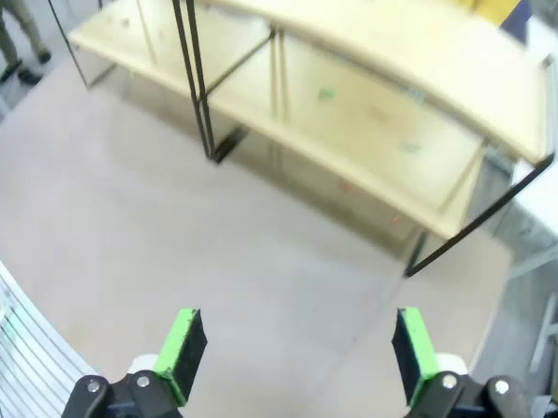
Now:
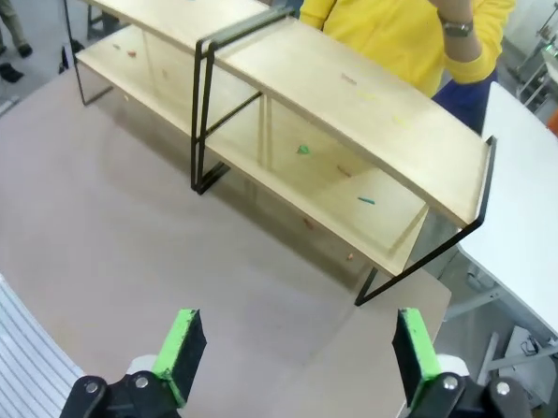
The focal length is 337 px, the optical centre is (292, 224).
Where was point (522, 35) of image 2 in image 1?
out of view
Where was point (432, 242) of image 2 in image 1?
[483, 200]
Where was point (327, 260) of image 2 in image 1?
[368, 225]
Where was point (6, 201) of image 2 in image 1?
[13, 199]
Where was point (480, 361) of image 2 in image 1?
[538, 326]
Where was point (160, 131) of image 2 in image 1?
[169, 101]
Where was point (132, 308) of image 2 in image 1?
[147, 298]
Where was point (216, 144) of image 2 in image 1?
[222, 101]
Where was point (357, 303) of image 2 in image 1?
[406, 275]
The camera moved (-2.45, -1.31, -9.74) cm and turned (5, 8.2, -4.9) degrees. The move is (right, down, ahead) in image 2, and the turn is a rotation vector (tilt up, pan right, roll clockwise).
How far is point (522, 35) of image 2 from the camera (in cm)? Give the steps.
Same point in image 1: out of view, so can't triangulate
Depth ≈ 381.0 cm
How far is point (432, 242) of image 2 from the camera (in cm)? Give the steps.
Same point in image 1: (483, 200)
Lens distortion: too large to triangulate
Depth ≈ 176.6 cm
